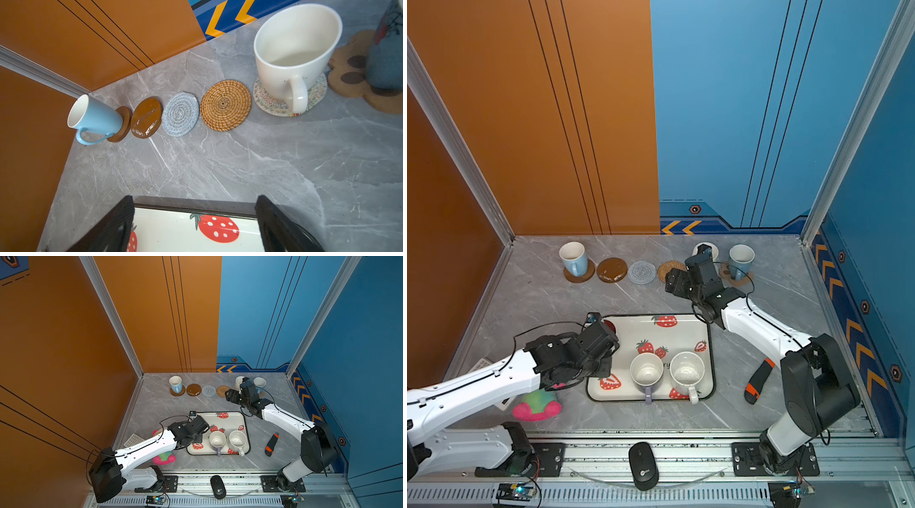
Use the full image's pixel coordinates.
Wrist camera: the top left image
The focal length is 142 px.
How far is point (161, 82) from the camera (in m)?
0.42
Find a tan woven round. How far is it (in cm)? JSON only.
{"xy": [225, 105], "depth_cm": 28.8}
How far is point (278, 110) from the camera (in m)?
0.24
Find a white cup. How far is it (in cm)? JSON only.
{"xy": [294, 52], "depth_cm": 20.5}
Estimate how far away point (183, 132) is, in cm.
31.4
